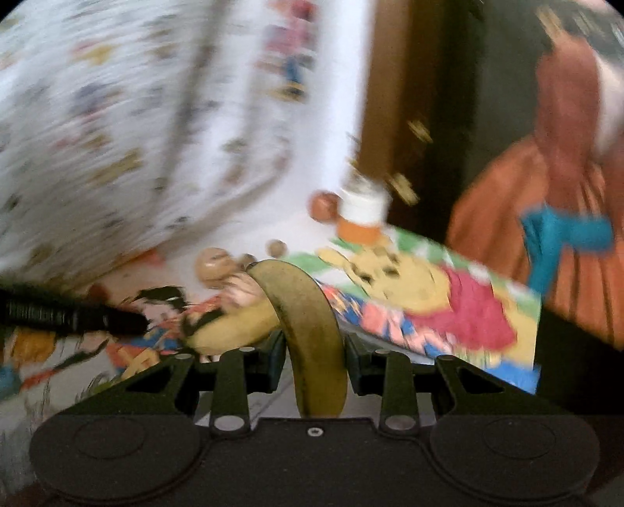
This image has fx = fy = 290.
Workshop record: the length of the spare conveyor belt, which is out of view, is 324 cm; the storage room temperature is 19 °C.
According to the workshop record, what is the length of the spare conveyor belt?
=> 324 cm
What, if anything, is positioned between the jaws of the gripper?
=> A yellow banana is held upright between the jaws of the gripper.
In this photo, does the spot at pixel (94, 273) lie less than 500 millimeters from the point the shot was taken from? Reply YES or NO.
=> YES
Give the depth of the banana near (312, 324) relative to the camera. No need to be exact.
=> Approximately 140 millimeters.
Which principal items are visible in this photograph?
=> Gripper, bananas, round objects, illustrated prints, patterned cloth, white-and-orange container
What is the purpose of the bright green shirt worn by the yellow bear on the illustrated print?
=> The shirt worn by the yellow bear is not green; it is pinkish red.
